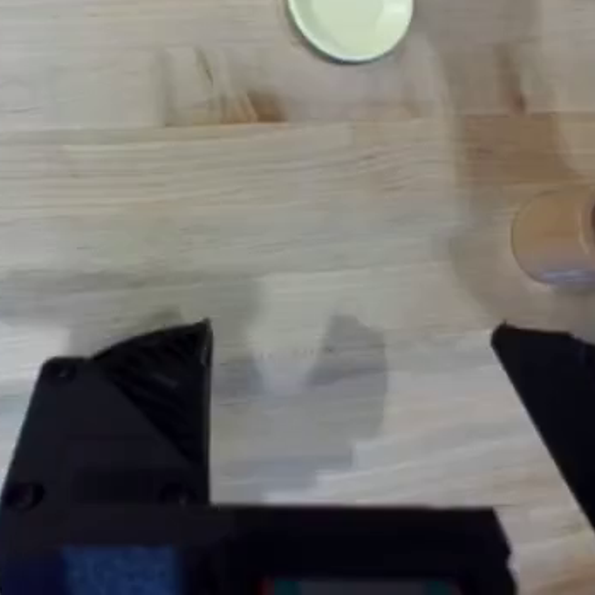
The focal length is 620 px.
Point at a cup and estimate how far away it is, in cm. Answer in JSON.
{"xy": [587, 236], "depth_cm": 34.5}
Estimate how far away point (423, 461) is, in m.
0.383
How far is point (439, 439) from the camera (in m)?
0.385
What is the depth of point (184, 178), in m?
0.360
